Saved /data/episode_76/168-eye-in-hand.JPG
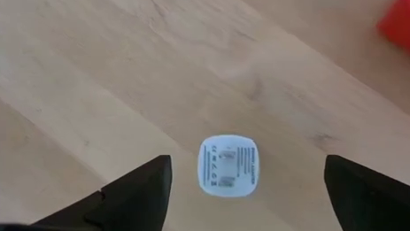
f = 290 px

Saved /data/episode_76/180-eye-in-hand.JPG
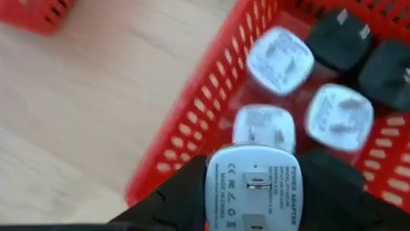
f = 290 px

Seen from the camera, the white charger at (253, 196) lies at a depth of 3 inches.
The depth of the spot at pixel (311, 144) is 6 inches.
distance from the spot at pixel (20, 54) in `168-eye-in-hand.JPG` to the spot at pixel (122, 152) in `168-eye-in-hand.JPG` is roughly 4 inches
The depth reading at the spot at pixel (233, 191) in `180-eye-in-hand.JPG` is 3 inches.
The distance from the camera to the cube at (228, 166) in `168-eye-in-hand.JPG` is 5 inches.
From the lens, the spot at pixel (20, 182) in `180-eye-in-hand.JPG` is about 7 inches away.
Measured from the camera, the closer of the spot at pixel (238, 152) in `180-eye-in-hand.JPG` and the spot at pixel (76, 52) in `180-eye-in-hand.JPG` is the spot at pixel (238, 152) in `180-eye-in-hand.JPG`.
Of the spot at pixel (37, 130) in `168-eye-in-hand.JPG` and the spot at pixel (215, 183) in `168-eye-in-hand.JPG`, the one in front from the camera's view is the spot at pixel (215, 183) in `168-eye-in-hand.JPG`.
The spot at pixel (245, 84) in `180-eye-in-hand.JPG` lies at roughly 7 inches from the camera.
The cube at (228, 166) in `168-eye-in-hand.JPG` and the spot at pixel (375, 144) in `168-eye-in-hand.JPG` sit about 4 inches from each other.
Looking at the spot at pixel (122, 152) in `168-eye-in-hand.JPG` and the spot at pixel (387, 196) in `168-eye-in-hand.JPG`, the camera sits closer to the spot at pixel (387, 196) in `168-eye-in-hand.JPG`.
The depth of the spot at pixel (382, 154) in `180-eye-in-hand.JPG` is 6 inches.
